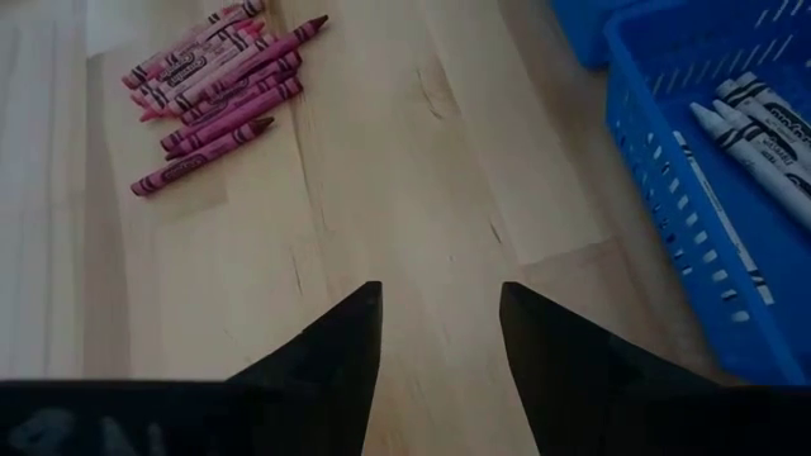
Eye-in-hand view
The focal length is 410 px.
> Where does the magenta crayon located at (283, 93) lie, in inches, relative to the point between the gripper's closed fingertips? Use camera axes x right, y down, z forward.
(-3.3, -4.0, 5.2)
